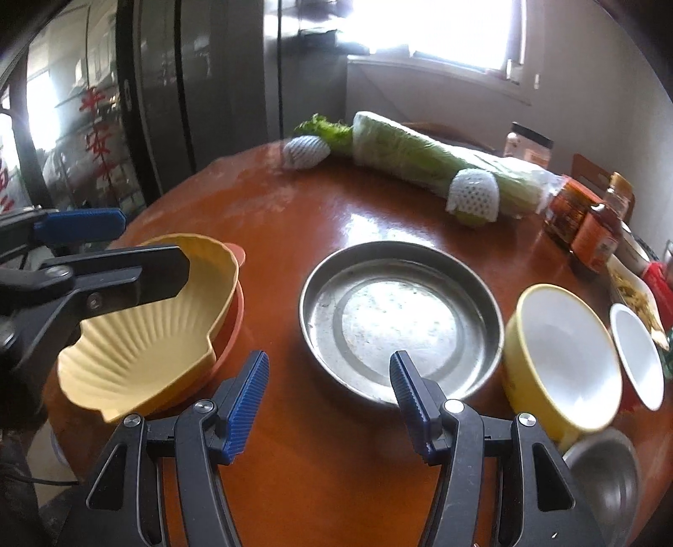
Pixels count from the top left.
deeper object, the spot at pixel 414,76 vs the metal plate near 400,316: spot at pixel 414,76
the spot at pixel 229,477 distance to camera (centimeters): 10.2
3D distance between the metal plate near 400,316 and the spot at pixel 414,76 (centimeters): 128.9
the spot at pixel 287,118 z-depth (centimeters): 78.7
